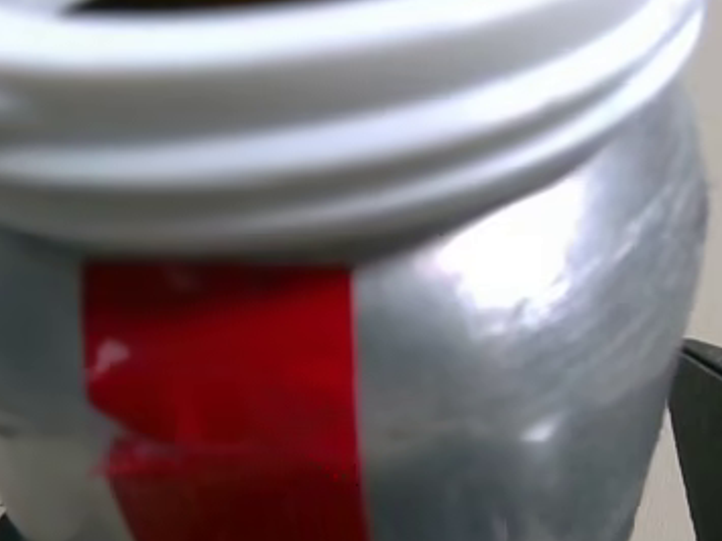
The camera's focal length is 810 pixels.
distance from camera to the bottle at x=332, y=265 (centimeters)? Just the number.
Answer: 5.5
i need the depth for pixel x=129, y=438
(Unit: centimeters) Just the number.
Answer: 5.4
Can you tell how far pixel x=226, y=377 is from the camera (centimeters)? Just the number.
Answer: 5.4
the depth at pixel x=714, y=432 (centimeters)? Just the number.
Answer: 10.0
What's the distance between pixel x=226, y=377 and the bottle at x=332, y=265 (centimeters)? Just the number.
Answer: 1.0
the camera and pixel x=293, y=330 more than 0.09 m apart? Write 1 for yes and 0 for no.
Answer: 0
